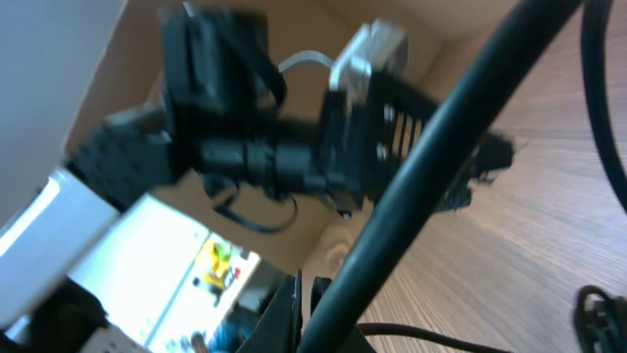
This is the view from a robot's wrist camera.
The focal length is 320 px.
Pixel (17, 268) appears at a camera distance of 25.9 cm.
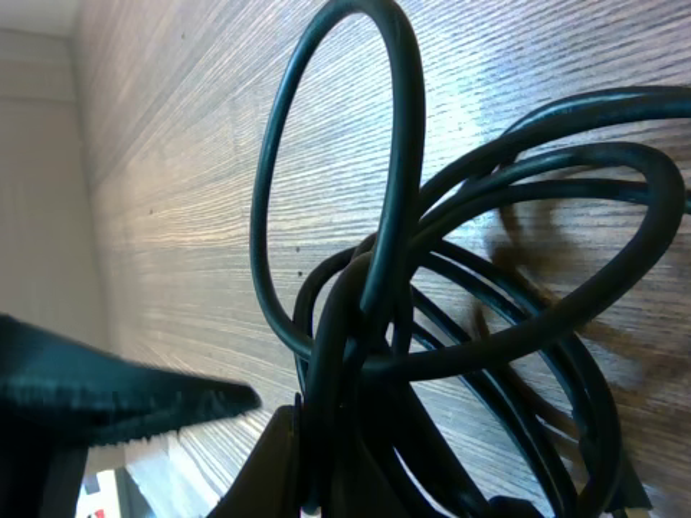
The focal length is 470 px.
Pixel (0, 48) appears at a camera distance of 71.2 cm.
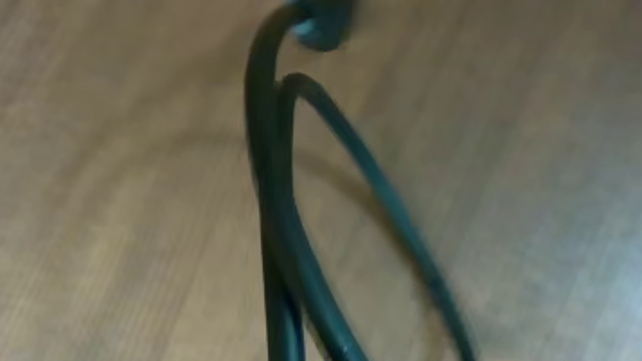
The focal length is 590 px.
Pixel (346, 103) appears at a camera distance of 19.3 cm.
